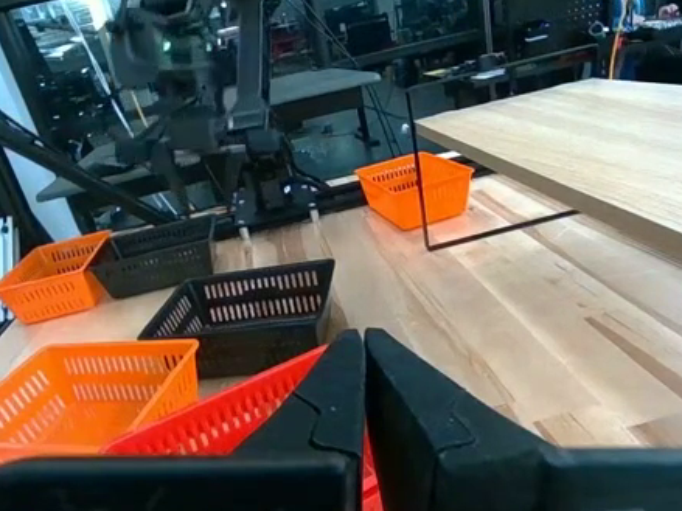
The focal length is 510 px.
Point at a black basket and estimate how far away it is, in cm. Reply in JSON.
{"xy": [160, 255], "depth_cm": 63.7}
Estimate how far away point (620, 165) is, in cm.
28.3
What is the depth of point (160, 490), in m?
0.04
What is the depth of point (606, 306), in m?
0.42
